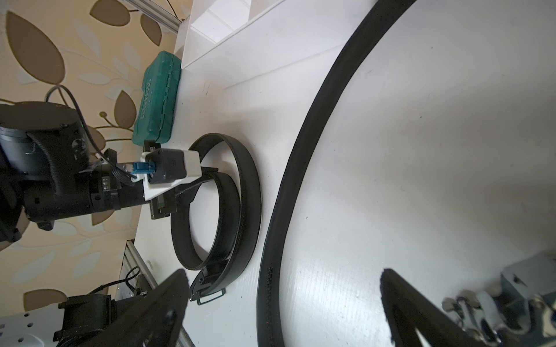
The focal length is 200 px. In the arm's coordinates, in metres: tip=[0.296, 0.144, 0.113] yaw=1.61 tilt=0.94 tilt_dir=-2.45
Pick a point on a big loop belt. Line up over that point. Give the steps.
Big loop belt: at (280, 204)
Spot straight below the gripper: (357, 255)
Offset right in the picture: about -0.076 m
Offset up in the picture: about 0.044 m
Picture right, in the arm's axes = (cos(yaw), sin(yaw)) = (cos(1.61), sin(1.61)) = (-0.039, 0.999)
Picture up, in the arm's axes = (-sin(yaw), cos(yaw)) = (-0.999, -0.039)
Move = offset right * picture right + offset up * picture up = -0.076 * (-0.039, 0.999) + 0.044 * (-0.999, -0.039) = (-0.041, -0.078) m
Goal = tip + move = (0.296, 0.144) + (-0.041, -0.078) = (0.255, 0.066) m
Distance to move = sqrt((-0.041)^2 + (-0.078)^2) = 0.088 m
Already lined up (within 0.02 m)? 0.088 >= 0.02, so no
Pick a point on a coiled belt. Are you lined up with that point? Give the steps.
Coiled belt: at (252, 193)
Spot straight below the gripper: (357, 255)
Offset right in the picture: about -0.128 m
Offset up in the picture: about 0.061 m
Picture right, in the arm's axes = (cos(yaw), sin(yaw)) = (cos(1.61), sin(1.61)) = (-0.039, 0.999)
Picture up, in the arm's axes = (-sin(yaw), cos(yaw)) = (-0.999, -0.039)
Move = offset right * picture right + offset up * picture up = -0.128 * (-0.039, 0.999) + 0.061 * (-0.999, -0.039) = (-0.056, -0.130) m
Goal = tip + move = (0.296, 0.144) + (-0.056, -0.130) = (0.240, 0.014) m
Distance to move = sqrt((-0.056)^2 + (-0.130)^2) = 0.142 m
Lined up (within 0.02 m)? 0.142 >= 0.02, so no
